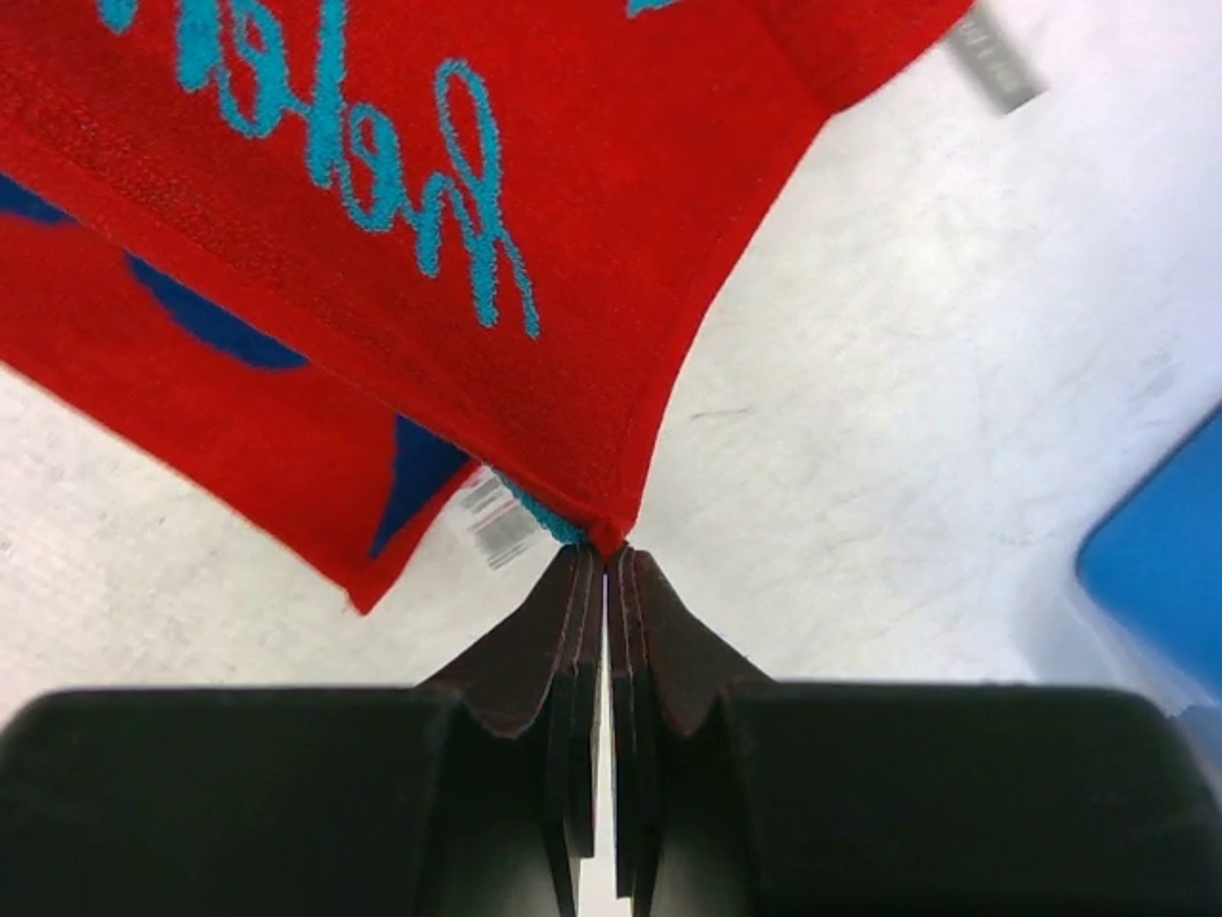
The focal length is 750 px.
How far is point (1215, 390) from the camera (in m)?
0.343
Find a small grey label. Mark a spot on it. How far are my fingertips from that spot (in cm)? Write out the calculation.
Where the fingertips would meet: pixel (592, 550), depth ≈ 14.9 cm
Small grey label: pixel (978, 42), depth ≈ 24.0 cm
Ahead = object depth − fingertip depth = 24.0 − 14.9 = 9.1 cm
Right of the fingertips ≈ 12.3 cm
Down from the fingertips ≈ -15.2 cm
Distance = √(ahead² + right² + down²) = √(9.1² + 12.3² + (-15.2)²) = 21.6 cm
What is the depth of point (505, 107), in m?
0.198
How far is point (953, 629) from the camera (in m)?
0.353
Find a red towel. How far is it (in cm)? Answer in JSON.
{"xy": [485, 205], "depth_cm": 20.5}
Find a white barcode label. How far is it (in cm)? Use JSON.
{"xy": [503, 530], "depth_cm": 25.7}
